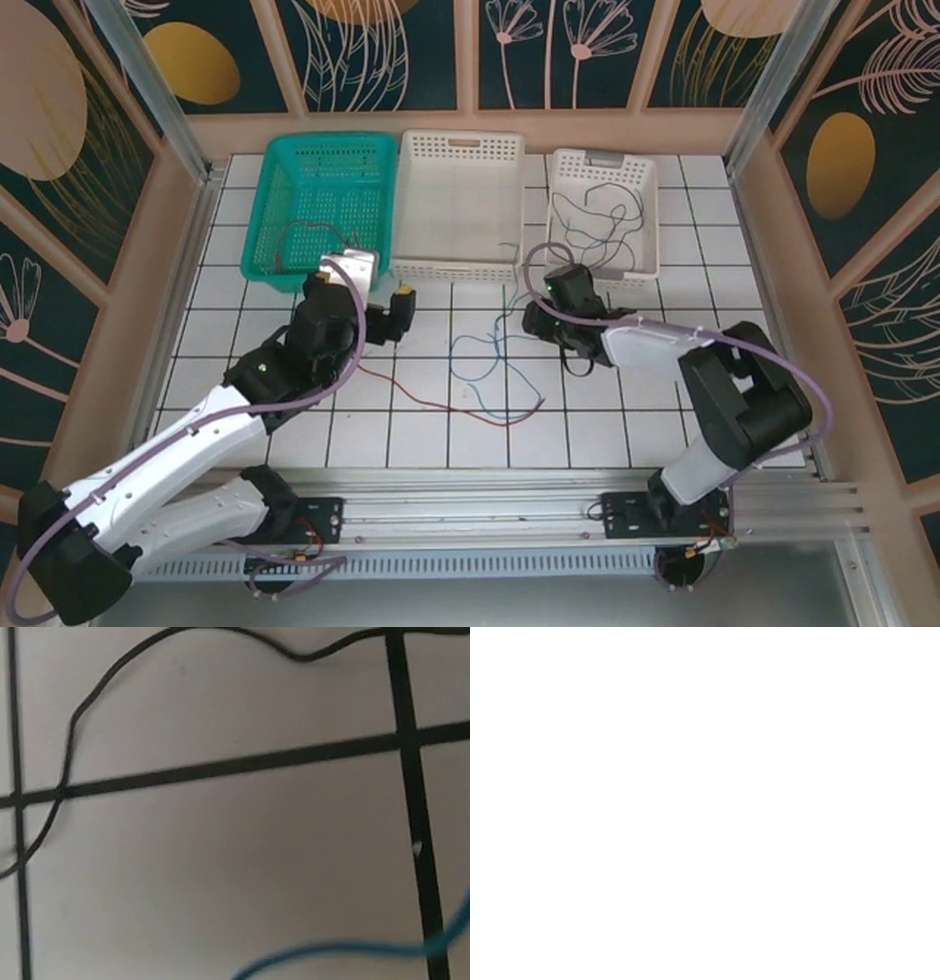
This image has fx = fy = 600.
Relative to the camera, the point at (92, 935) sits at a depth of 5.7 inches.
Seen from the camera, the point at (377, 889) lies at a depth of 4.9 inches.
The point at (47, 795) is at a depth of 6.0 inches.
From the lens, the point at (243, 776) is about 5.3 inches away.
